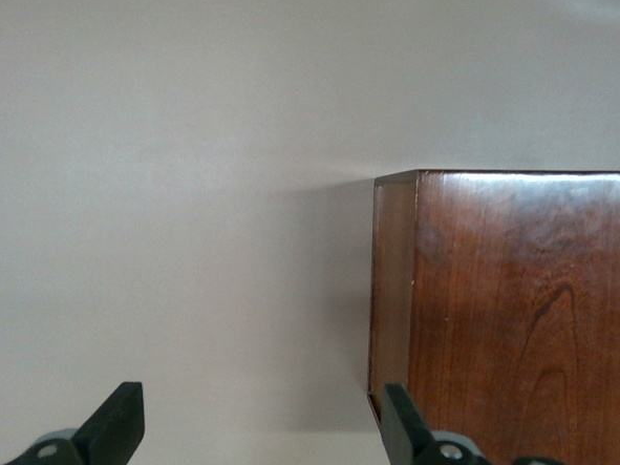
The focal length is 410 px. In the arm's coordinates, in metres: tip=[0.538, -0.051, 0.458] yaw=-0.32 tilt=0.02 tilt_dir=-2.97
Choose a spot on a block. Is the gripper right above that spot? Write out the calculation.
Block: pixel (495, 286)
Spot straight below the gripper: (286, 262)
Offset right in the image ~ 0.217 m
Offset up in the image ~ -0.001 m
Image right, in the arm's axes = (cos(yaw), sin(yaw)) = (cos(-0.32), sin(-0.32)) = (0.949, -0.315)
Image up, in the arm's axes = (-sin(yaw), cos(yaw)) = (0.315, 0.949)
Move = offset right * image right + offset up * image up = 0.217 * (0.949, -0.315) + (-0.001) * (0.315, 0.949) = (0.206, -0.069) m
New position = tip + move = (0.538, -0.051) + (0.206, -0.069) = (0.744, -0.120) m
Length of the move = sqrt(0.206**2 + (-0.069)**2) = 0.217 m
Lined up (within 0.02 m)? 0.217 >= 0.02, so no
